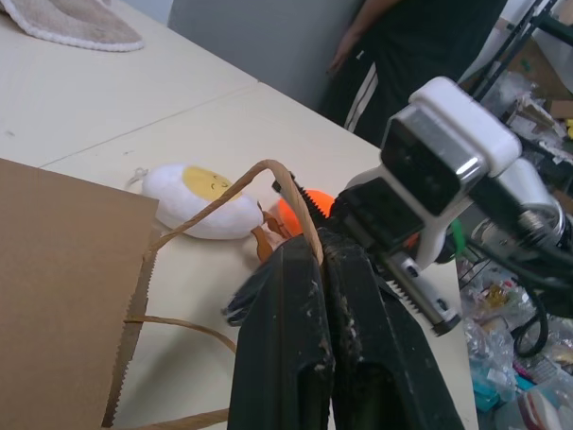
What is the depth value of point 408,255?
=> 7.0 inches
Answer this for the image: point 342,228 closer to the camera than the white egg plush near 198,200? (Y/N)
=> Y
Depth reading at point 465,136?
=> 5.3 inches
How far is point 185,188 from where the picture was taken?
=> 11.3 inches
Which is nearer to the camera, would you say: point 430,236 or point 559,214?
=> point 430,236
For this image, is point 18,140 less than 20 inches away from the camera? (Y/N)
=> Y
